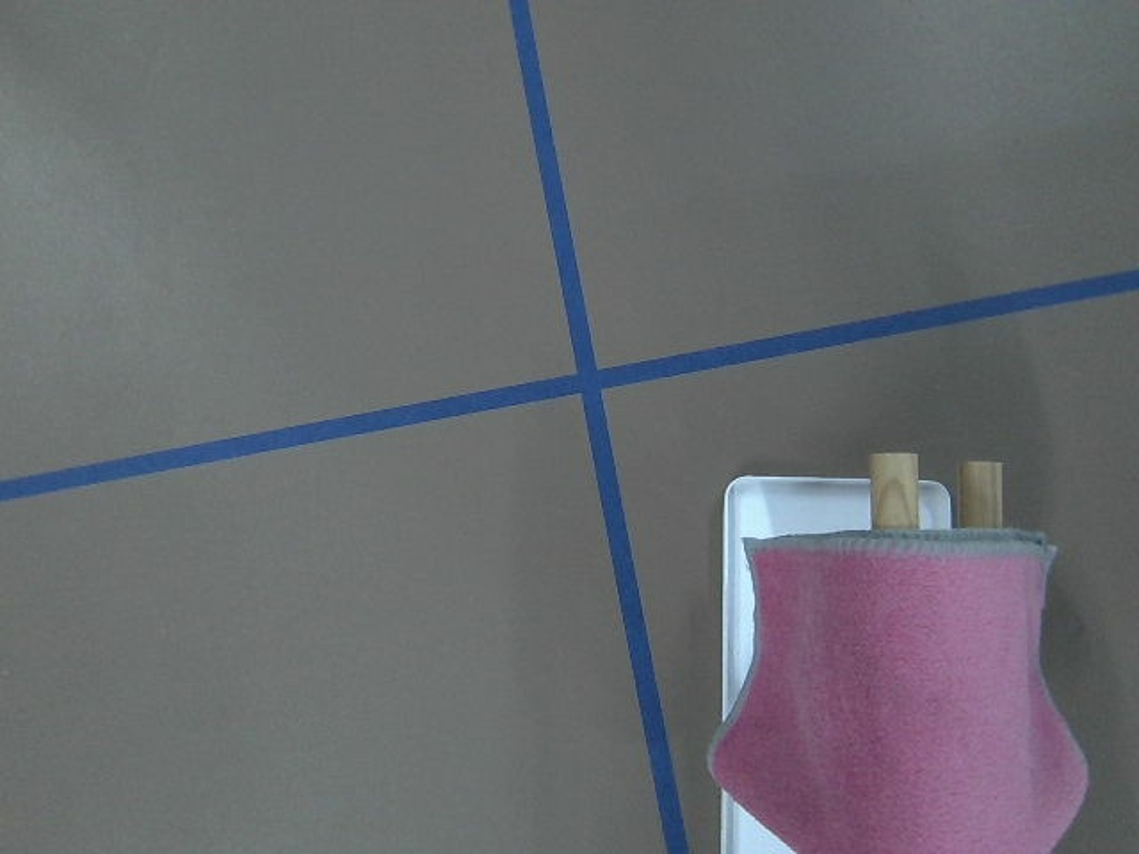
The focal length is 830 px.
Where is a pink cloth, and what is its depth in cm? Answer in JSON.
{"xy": [896, 725], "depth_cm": 26.0}
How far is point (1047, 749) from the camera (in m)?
0.298
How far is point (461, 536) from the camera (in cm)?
40.6
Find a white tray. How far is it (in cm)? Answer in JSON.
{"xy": [760, 506], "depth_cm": 40.0}
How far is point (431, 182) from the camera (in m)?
0.428
